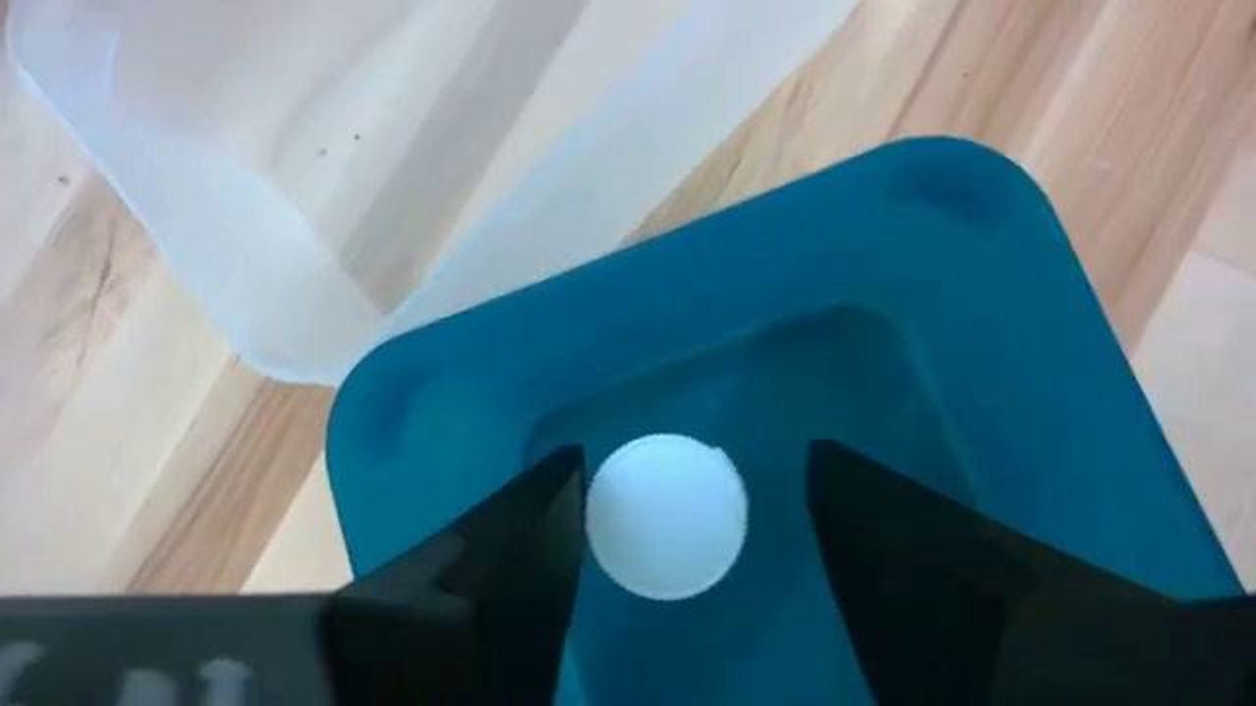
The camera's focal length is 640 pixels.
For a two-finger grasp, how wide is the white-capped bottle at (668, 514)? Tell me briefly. A gripper closing on the white-capped bottle at (668, 514) needs an opening of about 2.4 cm.
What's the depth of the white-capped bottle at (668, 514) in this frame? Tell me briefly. Relative to the camera, the white-capped bottle at (668, 514) sits at a depth of 9.6 cm.
